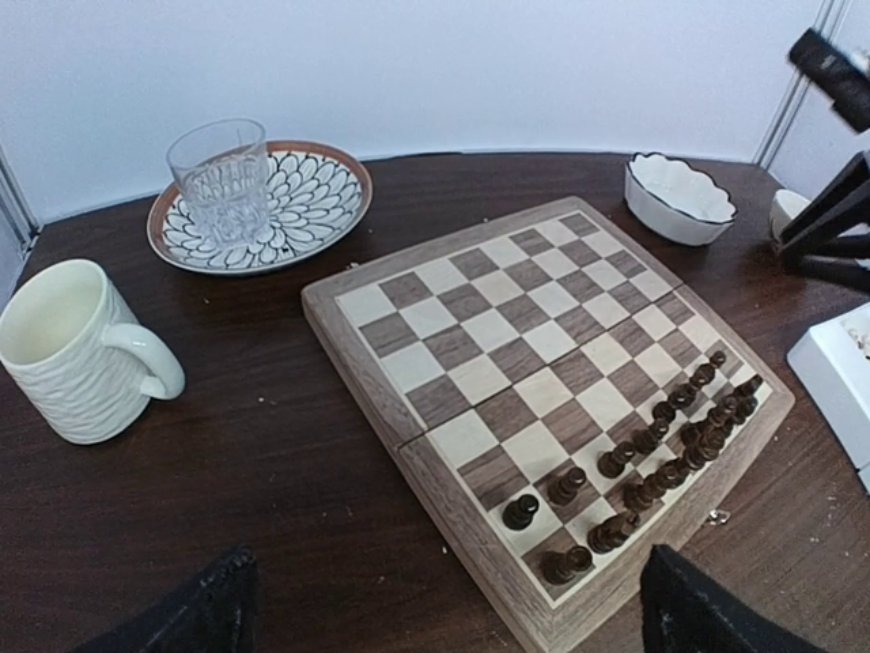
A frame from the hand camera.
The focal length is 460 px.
Query: If the end effector travels 50 centimeters straight along where it's pointed, does it stop short of the board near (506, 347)? Yes or no?
Result: No
Query: The gripper tips — how far from the patterned plate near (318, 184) in cm? No need to be exact.
Result: 41 centimeters
Query: sideways move needed to align with the small brown pawn near (560, 567) in cm? No need to be exact.
Result: Right: 6 centimeters
Query: Where does the small white bowl near (654, 200) sit relative to the end effector, in its frame, along all three axes in cm? No need to be exact.
Result: Right: 21 centimeters; up: 4 centimeters; forward: 38 centimeters
Query: Is the board on the gripper's line, within 4.2 centimeters? Yes or no?
Result: No
Query: Along the line the hand is pointing, how far ahead of the fingertips does the small brown pawn near (560, 567) lie in cm? No need to be exact.
Result: 8 centimeters
Query: What's the remaining forward stroke to the mug near (76, 350) in cm? No need to be exact.
Result: 12 centimeters
Query: The mug near (76, 350): left or right of the hand?
Result: Left
